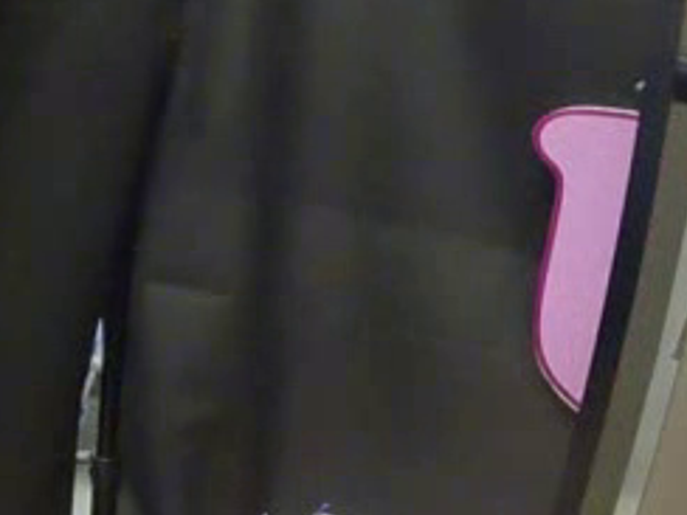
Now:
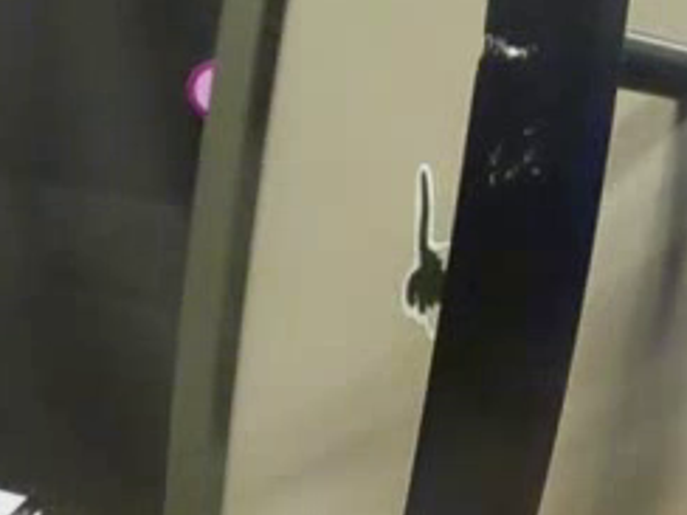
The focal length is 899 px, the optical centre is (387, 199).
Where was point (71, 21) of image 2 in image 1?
[418, 63]
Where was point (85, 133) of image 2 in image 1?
[429, 174]
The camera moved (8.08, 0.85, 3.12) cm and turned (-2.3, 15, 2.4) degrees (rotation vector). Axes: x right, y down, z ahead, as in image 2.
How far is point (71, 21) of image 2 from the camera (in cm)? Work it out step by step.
In image 1: (418, 63)
Lens distortion: too large to triangulate
Depth ≈ 66.9 cm
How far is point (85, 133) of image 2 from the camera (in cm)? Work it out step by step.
In image 1: (429, 174)
Lens distortion: too large to triangulate
Depth ≈ 68.0 cm
